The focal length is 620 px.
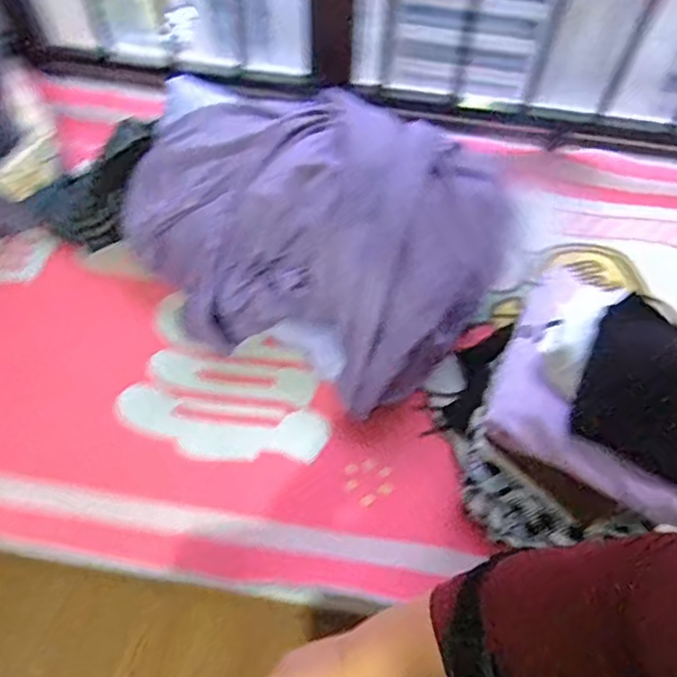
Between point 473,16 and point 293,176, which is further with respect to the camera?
point 473,16

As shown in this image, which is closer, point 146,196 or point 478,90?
point 146,196

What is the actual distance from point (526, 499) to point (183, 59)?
90.8cm

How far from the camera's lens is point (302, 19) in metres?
1.02

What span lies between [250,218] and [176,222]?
0.15 metres

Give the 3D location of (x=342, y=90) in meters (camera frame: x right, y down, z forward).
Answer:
(0.006, -0.369, 0.922)

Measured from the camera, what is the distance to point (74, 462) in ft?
3.04

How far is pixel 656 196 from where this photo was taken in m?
1.05

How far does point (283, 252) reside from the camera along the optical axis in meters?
0.78

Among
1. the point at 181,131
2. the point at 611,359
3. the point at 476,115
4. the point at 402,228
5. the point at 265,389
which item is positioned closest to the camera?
the point at 611,359

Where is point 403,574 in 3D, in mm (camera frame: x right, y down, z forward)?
(77, 279, 732)

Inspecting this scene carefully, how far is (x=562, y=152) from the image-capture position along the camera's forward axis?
3.530 feet

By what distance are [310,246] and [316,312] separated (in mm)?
83

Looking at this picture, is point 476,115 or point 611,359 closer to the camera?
point 611,359

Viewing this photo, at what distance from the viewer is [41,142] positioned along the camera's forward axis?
96.6 centimetres

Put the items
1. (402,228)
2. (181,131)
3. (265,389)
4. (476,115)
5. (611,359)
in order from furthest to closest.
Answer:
1. (476,115)
2. (181,131)
3. (265,389)
4. (402,228)
5. (611,359)

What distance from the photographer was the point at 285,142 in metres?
0.84

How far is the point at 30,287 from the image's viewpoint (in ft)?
2.99

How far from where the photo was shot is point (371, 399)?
30.78 inches

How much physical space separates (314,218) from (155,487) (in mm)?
503

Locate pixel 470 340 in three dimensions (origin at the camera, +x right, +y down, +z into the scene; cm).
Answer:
(18.7, 0.3, 87.7)

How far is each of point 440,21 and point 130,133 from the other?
502 millimetres

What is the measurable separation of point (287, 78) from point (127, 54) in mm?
279
